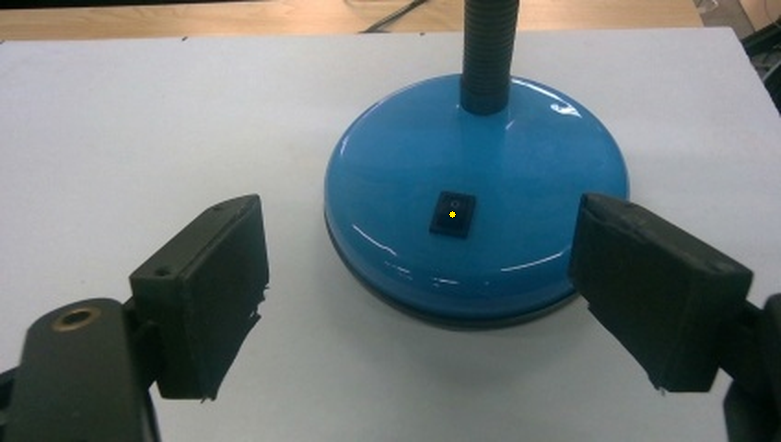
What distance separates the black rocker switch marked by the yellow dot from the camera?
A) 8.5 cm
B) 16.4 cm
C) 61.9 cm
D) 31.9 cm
B
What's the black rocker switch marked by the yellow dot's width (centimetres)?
1.5 cm
